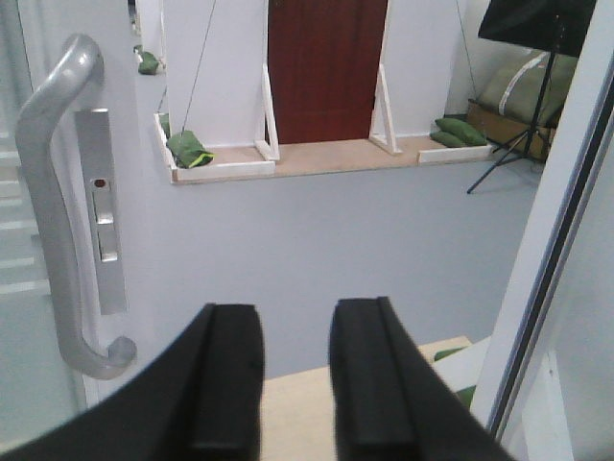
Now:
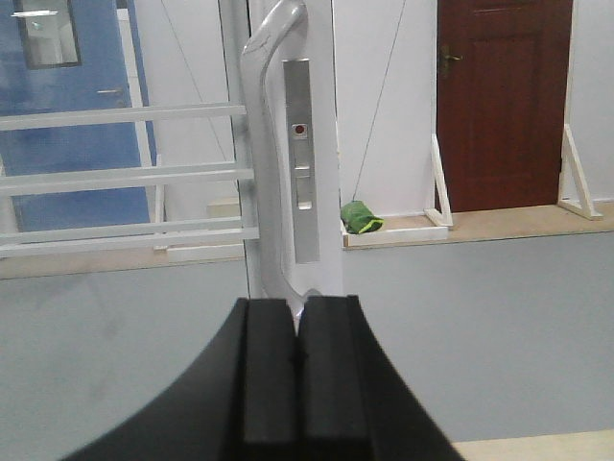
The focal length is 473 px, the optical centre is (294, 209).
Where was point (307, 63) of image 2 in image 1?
[105, 115]
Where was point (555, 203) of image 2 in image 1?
[367, 137]
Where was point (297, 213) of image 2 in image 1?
[102, 267]
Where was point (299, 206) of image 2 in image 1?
[104, 259]
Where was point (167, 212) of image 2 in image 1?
out of view
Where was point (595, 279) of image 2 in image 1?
[391, 213]
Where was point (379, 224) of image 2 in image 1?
[209, 158]
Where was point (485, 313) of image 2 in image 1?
[303, 248]
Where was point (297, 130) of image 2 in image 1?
[97, 184]
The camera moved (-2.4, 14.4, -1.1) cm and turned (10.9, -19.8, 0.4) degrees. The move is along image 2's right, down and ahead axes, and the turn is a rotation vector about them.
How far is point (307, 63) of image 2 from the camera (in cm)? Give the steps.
Same point in image 1: (105, 115)
Lens distortion: small
Without the rotation = (105, 115) rotated by (-10.9, 19.8, -0.4) degrees = (279, 211)
Disparity in y = 211 − 63 = 148 px
Pixels from centre = 211 − 209 = 2 px
Depth = (focal length × move down − pixels from centre × move ahead) ÷ disparity = (473 × 14.4 − 2 × (-1.1)) ÷ 148 = (6811.2 − (-2.2)) ÷ 148 = 6813.4 ÷ 148 = 46.0 cm
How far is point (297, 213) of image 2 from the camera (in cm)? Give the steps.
Same point in image 1: (102, 267)
Lens distortion: small
Without the rotation = (102, 267) rotated by (-10.9, 19.8, -0.4) degrees = (272, 355)
Disparity in y = 355 − 213 = 142 px
Pixels from centre = 355 − 209 = 146 px
Depth = (focal length × move down − pixels from centre × move ahead) ÷ disparity = (473 × 14.4 − 146 × (-1.1)) ÷ 142 = (6811.2 − (-160.6)) ÷ 142 = 6971.8 ÷ 142 = 49.1 cm
